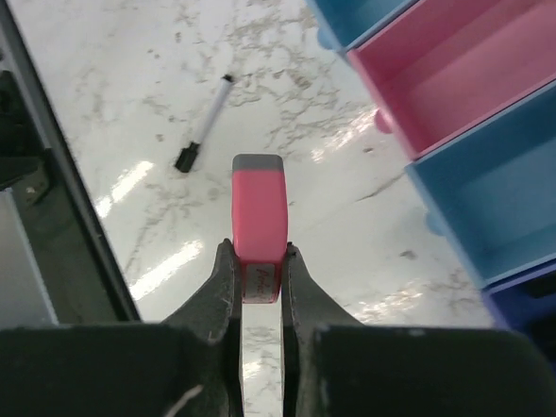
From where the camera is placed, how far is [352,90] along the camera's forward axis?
290 millimetres

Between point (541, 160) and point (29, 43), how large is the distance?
1.998 feet

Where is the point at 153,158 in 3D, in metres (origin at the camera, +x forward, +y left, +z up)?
(0.398, 0.136, 0.054)

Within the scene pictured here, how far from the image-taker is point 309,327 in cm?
7.2

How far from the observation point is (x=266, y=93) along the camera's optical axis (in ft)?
1.072

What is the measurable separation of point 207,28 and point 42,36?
0.947ft

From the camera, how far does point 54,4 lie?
0.467 meters

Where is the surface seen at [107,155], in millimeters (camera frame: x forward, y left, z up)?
(435, 204, 64)

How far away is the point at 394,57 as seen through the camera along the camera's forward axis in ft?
0.787

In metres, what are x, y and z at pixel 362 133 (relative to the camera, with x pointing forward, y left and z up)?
(0.289, -0.066, 0.059)

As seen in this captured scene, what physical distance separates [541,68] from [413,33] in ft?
0.274

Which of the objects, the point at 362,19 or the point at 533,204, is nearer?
the point at 533,204

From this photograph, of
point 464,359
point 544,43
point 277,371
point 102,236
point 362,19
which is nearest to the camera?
point 464,359

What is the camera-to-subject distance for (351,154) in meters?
0.294

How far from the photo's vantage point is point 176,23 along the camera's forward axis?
370 millimetres

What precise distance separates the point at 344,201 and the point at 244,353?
0.245 meters

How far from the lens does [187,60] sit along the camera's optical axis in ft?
1.203

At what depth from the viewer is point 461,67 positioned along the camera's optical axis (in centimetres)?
25.0

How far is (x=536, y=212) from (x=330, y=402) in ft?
0.852

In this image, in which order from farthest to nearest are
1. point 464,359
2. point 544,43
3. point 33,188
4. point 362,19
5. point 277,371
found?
point 33,188 → point 277,371 → point 362,19 → point 544,43 → point 464,359

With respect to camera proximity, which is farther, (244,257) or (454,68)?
(454,68)

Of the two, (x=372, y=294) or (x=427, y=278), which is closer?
(x=427, y=278)

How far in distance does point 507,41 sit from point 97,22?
42.5 cm
